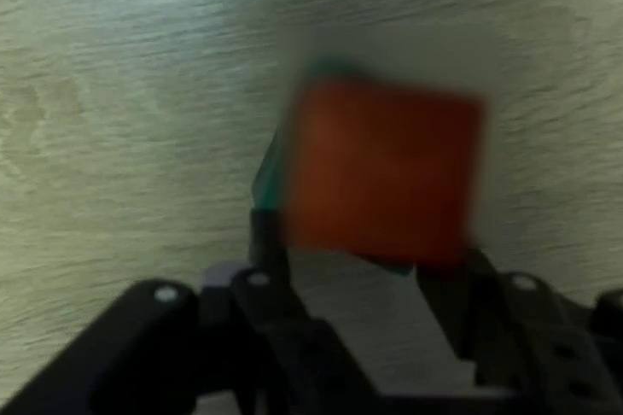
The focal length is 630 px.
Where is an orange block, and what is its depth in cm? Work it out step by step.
Pixel: (383, 172)
Edge pixels: (369, 257), (392, 83)
Span in the image = sqrt((392 - 369)^2 + (257 - 83)^2) = 176 px
Physical span: about 4.2 cm
Depth = focal length * physical span / span in the image = 630 * 4.2 / 176 = 15.0 cm
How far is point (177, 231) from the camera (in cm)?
23.3
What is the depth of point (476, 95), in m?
0.224
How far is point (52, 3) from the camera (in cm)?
22.3
